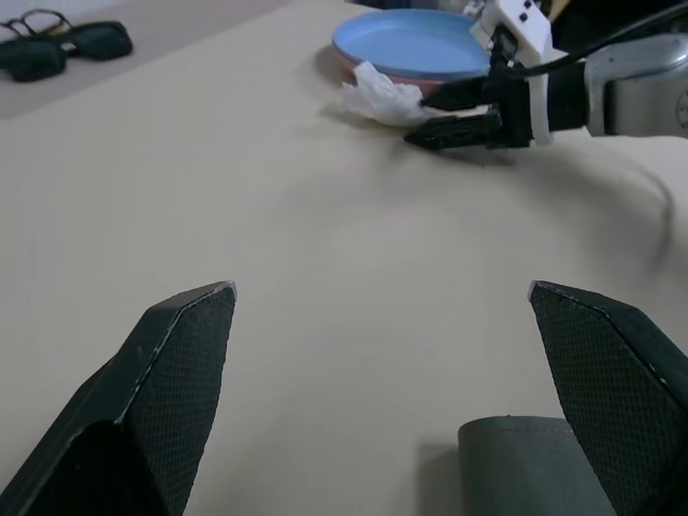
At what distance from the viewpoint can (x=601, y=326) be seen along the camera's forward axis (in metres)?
0.07

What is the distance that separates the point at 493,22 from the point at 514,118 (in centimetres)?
7.0

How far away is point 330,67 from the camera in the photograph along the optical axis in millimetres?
470

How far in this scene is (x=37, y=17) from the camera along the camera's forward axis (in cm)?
53.0

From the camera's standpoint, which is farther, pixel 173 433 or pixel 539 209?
pixel 539 209

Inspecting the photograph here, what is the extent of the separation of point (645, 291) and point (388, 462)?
19.5cm

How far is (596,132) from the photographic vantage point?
0.31 meters

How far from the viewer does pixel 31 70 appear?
430 millimetres

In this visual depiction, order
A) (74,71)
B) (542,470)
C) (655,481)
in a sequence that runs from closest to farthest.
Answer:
(655,481) → (542,470) → (74,71)

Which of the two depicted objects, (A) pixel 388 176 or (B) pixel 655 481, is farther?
(A) pixel 388 176

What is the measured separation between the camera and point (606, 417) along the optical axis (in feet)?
0.24

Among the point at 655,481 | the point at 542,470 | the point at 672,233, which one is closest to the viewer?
the point at 655,481

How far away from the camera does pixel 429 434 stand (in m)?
0.19

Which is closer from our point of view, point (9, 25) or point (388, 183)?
point (388, 183)

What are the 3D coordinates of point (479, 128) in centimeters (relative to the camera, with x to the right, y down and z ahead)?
(10.5, -10.5, 33.1)

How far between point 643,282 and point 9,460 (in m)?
0.34

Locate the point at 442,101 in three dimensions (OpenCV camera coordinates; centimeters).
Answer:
(8.2, -13.7, 36.0)

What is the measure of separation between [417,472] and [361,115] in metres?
0.31

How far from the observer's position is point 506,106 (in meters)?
0.31

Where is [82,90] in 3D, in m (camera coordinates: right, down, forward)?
(-0.268, -0.175, 0.426)

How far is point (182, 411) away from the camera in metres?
0.07

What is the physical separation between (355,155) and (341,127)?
0.05 metres

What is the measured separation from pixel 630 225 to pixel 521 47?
148 millimetres
